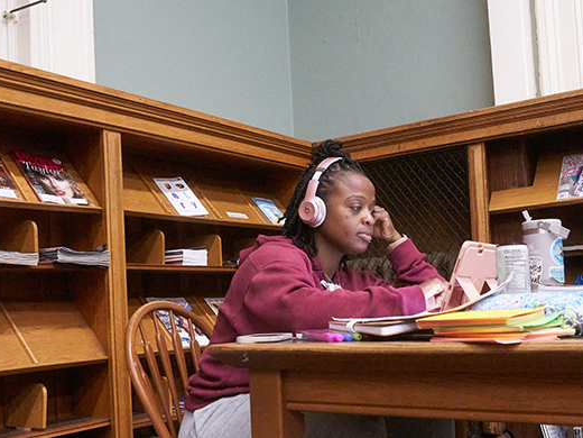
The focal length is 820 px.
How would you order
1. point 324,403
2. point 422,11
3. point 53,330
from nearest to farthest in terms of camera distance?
1. point 324,403
2. point 53,330
3. point 422,11

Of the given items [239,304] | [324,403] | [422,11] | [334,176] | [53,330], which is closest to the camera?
[324,403]

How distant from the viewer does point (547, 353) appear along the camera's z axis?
2.93 feet

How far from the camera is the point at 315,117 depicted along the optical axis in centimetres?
424

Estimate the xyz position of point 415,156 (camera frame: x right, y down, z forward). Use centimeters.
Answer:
(51, -26, 335)

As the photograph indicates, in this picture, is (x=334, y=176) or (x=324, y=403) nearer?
(x=324, y=403)

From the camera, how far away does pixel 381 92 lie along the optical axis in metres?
4.00

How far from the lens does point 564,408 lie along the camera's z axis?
922 millimetres

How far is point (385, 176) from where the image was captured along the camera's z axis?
3.49 metres

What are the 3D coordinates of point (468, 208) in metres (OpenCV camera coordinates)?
(0.71, -0.04, 3.27)

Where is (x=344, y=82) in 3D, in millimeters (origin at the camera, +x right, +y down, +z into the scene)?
(270, -689, 4133)

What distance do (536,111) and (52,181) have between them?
1698mm

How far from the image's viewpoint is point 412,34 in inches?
154

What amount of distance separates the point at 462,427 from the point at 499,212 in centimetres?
85

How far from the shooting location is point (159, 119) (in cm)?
278

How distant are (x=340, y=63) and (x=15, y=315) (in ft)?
7.30

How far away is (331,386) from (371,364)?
3.3 inches

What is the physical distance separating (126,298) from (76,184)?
1.35 feet

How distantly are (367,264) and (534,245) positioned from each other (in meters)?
2.02

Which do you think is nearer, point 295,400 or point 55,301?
point 295,400

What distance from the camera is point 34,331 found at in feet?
8.35

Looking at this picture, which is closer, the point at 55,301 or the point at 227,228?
the point at 55,301

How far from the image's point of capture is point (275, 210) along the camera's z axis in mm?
3501
